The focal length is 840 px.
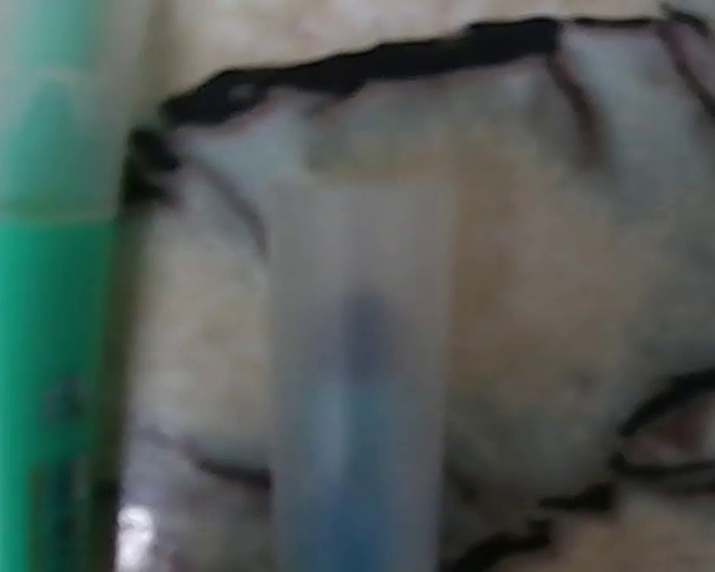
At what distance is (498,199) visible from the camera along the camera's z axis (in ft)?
0.24

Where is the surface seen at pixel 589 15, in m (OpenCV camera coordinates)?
(0.020, -0.024, 0.070)

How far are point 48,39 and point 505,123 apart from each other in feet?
0.13

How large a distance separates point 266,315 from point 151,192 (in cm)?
1.6

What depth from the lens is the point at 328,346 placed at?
0.07m

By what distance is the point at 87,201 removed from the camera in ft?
0.22

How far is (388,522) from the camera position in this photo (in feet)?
0.22

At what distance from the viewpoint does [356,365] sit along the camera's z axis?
65mm

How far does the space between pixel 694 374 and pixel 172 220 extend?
0.05m

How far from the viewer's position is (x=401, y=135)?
2.90 inches

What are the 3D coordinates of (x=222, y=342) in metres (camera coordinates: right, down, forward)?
(-0.013, 0.005, 0.078)

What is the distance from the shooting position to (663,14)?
0.229 feet

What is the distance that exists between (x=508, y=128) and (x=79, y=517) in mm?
54

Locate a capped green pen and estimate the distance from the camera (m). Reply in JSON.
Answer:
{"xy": [34, 486], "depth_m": 0.070}

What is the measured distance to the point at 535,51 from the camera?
71 mm
